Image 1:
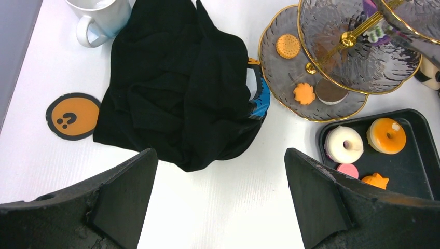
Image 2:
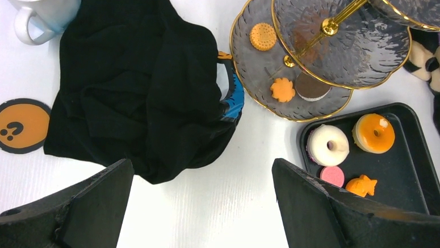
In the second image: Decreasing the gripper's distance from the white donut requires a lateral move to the right.
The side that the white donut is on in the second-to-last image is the right.
